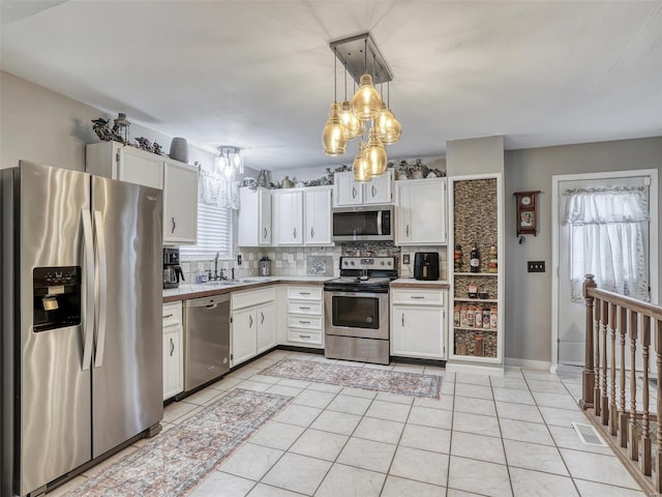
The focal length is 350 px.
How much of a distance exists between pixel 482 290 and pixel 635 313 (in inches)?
68.2

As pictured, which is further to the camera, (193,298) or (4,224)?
(193,298)

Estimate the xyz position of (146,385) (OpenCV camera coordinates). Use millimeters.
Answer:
(-1224, 909, 2354)

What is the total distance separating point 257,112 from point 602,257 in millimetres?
3808

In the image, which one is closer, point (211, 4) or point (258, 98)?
point (211, 4)

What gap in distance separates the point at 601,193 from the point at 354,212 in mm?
2677

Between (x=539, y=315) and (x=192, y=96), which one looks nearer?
(x=192, y=96)

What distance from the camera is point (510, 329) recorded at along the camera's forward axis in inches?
161

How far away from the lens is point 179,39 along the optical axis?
78.3 inches

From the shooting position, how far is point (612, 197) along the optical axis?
12.3 ft

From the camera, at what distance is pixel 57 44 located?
6.64 ft

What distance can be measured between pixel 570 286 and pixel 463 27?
3214 millimetres

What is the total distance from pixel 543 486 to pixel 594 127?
10.5ft

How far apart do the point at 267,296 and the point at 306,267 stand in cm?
96

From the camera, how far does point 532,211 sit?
400 centimetres

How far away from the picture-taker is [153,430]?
241cm

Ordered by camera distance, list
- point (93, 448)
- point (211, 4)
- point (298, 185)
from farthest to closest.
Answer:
point (298, 185), point (93, 448), point (211, 4)

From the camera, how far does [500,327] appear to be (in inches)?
144

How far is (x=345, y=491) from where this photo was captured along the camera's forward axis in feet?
6.10

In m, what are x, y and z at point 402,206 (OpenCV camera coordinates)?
(0.85, -0.49, 4.18)

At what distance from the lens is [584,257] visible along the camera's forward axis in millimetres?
3836

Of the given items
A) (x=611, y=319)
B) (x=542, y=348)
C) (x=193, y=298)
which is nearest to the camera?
(x=611, y=319)

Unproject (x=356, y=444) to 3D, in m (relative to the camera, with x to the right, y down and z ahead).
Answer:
(0.16, 1.28, 2.31)
